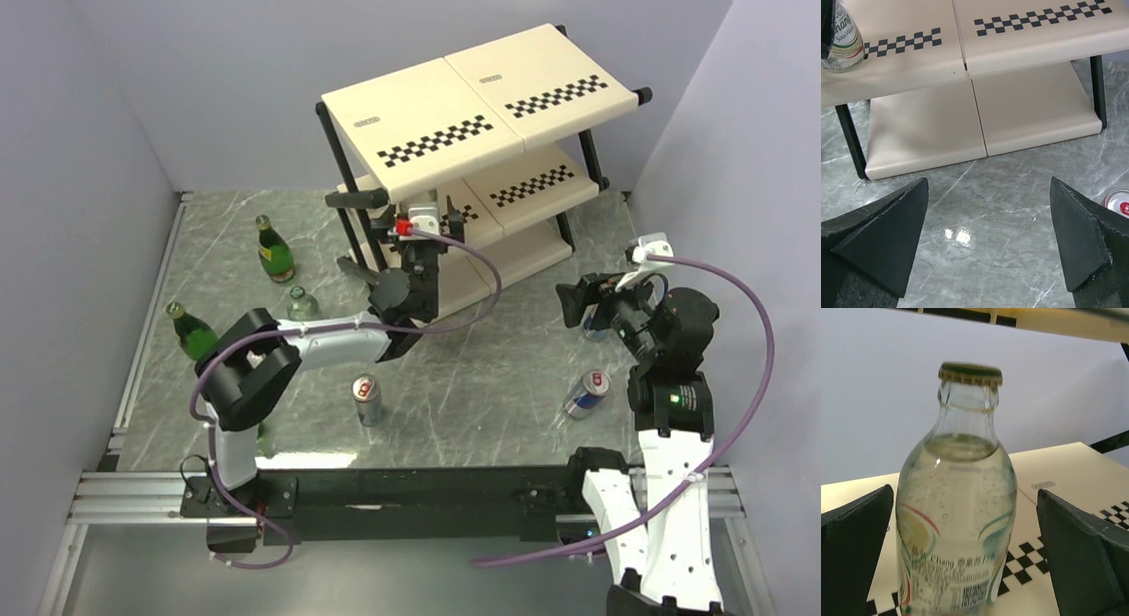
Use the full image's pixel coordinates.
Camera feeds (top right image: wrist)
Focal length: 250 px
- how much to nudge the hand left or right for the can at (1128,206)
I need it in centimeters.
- Approximately 19.0 cm right.
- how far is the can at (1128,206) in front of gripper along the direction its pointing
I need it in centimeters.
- Around 8.8 cm to go.
